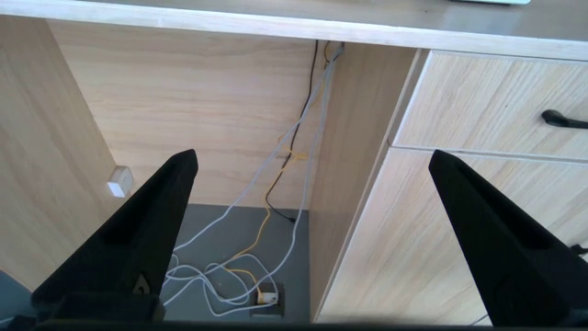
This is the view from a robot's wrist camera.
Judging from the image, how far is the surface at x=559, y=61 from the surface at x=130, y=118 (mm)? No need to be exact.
1035

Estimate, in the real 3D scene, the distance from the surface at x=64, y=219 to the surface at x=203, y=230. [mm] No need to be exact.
453

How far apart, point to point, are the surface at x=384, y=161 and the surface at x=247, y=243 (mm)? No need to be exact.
884

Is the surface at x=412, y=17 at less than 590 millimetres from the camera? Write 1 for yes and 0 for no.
1

